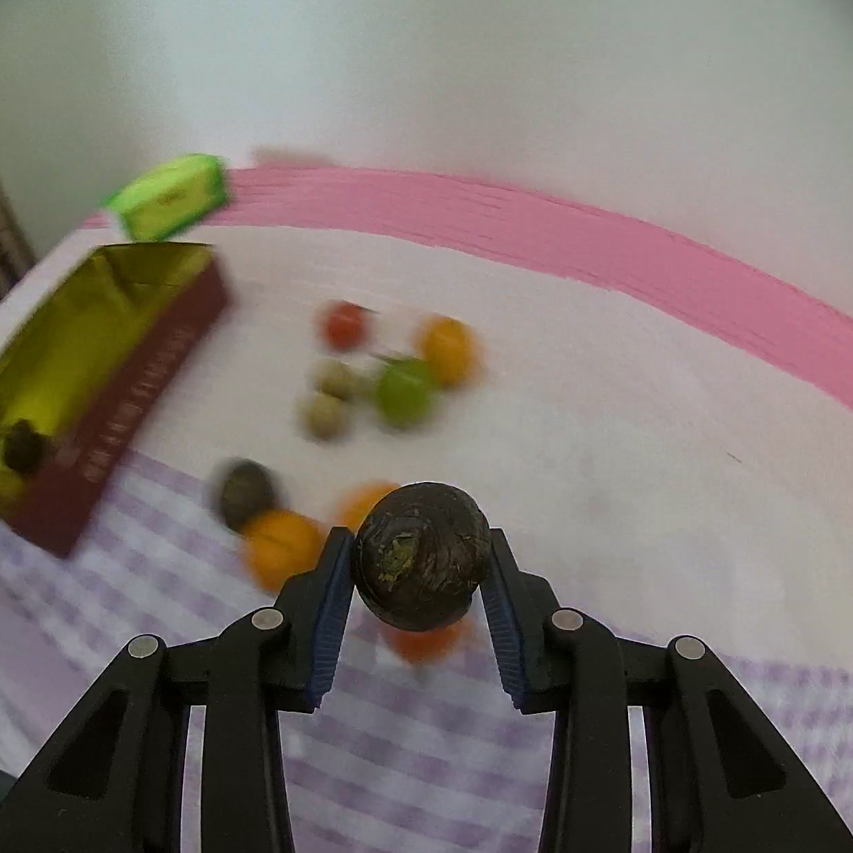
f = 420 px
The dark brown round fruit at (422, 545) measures 3.4 centimeters across.
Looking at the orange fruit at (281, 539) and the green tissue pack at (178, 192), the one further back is the green tissue pack.
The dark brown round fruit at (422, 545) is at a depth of 10.1 centimeters.
